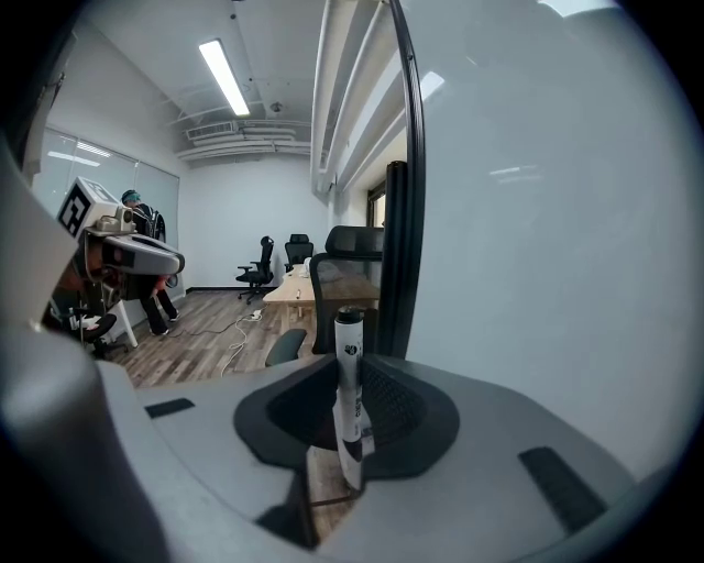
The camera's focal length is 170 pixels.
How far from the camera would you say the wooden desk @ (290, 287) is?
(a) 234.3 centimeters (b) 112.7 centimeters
b
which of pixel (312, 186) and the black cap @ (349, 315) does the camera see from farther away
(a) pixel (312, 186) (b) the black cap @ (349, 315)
a
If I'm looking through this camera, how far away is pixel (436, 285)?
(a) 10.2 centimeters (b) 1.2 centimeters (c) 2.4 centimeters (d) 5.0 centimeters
a
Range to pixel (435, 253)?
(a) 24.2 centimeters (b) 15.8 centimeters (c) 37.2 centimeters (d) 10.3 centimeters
d
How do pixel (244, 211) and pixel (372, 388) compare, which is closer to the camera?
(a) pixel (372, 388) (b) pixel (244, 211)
a
